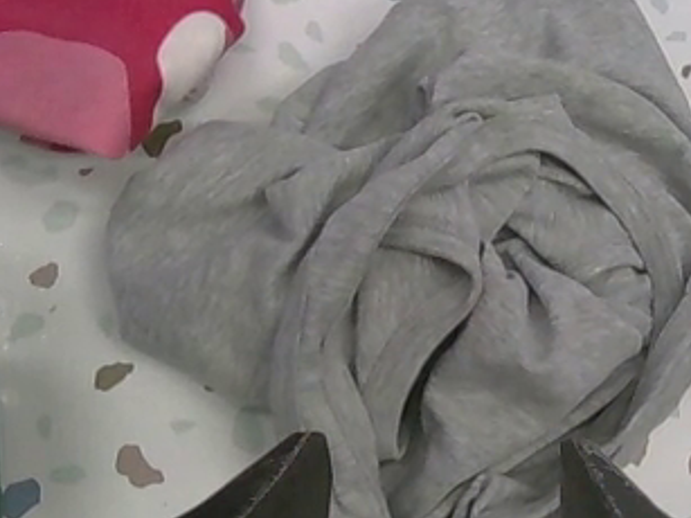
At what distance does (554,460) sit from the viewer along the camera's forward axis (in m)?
0.36

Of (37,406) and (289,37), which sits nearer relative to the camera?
(37,406)

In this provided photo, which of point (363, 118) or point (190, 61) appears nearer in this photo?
point (190, 61)

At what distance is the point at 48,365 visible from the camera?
34.3 cm

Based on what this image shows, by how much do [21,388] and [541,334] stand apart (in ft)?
0.63

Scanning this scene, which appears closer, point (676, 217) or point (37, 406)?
point (37, 406)

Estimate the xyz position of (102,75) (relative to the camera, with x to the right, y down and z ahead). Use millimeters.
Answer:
(-80, -61, 314)

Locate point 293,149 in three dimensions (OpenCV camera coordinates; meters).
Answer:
(-0.018, -0.039, 0.328)

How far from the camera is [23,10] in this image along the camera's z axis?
0.33 metres

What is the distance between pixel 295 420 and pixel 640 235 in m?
0.17

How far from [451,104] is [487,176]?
0.04m

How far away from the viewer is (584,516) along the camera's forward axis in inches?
4.30

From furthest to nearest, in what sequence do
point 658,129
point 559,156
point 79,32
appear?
point 658,129, point 559,156, point 79,32

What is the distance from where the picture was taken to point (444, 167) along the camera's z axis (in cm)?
31.0

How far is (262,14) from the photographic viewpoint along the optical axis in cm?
39.2

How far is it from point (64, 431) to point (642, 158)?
26.1 centimetres

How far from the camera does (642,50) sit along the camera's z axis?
39.3 centimetres

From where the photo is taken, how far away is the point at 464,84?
0.34 m

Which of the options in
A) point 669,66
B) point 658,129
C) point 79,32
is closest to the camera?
point 79,32

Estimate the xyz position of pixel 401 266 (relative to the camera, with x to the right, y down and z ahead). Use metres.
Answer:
(0.021, 0.003, 0.312)

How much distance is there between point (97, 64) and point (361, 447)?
16.0 cm

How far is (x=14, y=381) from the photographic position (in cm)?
34.0

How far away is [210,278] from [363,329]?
5.6 centimetres
